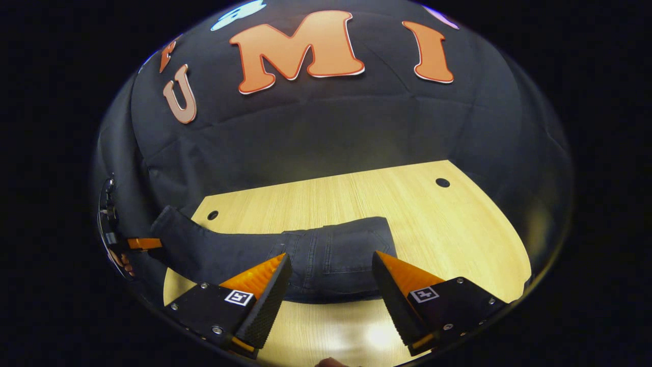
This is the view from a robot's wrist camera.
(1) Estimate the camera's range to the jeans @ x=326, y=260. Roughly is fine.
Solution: 11 inches
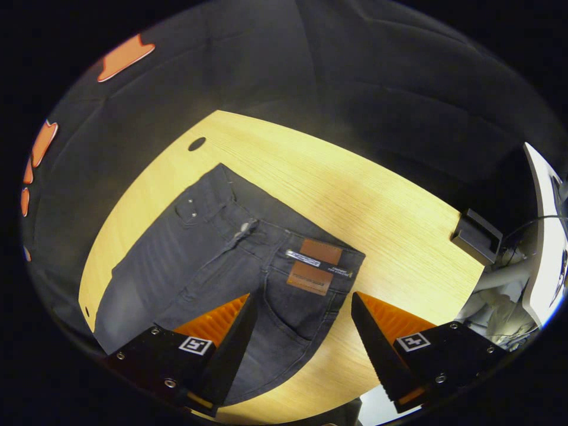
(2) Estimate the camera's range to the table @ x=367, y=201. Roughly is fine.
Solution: 10 inches
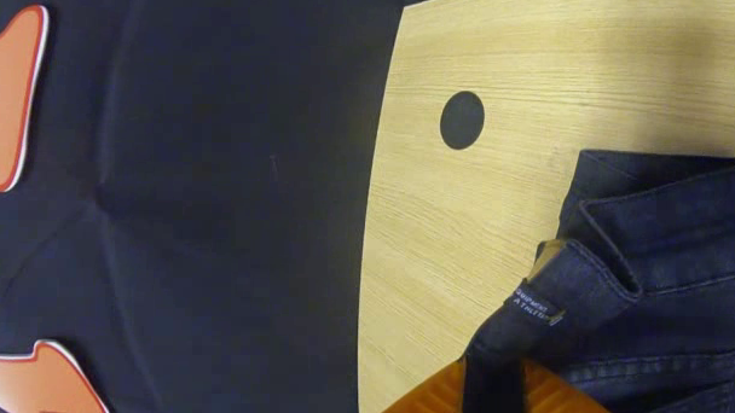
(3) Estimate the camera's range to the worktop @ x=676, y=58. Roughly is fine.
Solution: 6 inches
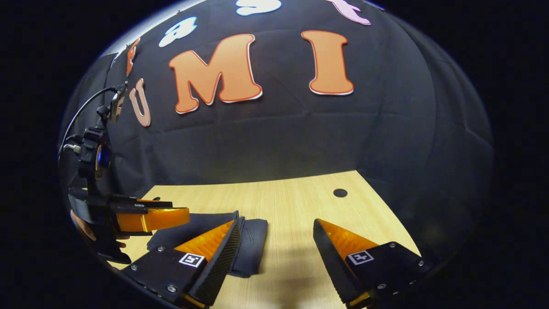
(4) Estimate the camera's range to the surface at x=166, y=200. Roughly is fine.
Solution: 18 inches
